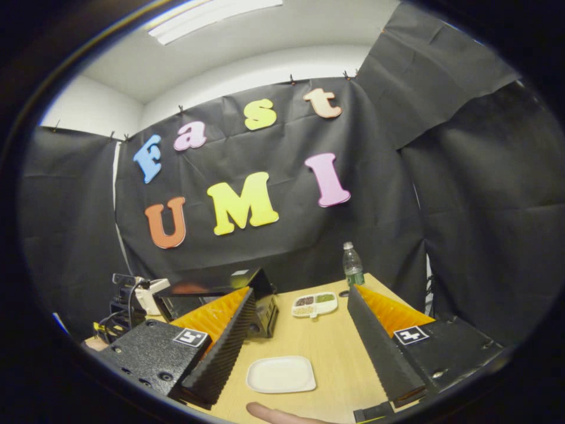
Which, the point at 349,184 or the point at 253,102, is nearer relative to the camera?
the point at 349,184

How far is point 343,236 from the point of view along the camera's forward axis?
87.0 centimetres

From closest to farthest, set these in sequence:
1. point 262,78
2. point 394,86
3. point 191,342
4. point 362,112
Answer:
point 191,342 → point 394,86 → point 362,112 → point 262,78

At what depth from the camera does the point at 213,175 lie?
99.2cm

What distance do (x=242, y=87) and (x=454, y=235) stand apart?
1.679 metres

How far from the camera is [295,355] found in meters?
0.323

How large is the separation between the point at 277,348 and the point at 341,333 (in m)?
0.174

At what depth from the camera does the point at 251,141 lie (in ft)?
3.276

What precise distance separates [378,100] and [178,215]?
1.397m

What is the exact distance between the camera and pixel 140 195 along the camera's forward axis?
1007mm

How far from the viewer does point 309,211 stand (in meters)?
0.901

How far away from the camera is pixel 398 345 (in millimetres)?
55

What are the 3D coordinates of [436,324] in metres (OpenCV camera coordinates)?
(0.082, 0.070, 0.057)

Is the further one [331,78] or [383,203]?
[331,78]

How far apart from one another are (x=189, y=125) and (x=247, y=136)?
0.465 metres

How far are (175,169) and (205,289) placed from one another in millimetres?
904

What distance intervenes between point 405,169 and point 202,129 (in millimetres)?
1229

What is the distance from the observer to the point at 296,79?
1043 millimetres

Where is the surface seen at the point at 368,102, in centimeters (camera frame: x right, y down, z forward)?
(51.8, -79.4, 90.9)

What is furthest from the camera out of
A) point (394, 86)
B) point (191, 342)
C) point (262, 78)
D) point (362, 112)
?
point (262, 78)

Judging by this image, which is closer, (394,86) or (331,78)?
(394,86)

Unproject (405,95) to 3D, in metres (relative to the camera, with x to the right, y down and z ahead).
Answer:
(0.565, -0.642, 0.586)

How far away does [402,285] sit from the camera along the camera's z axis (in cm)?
78.8
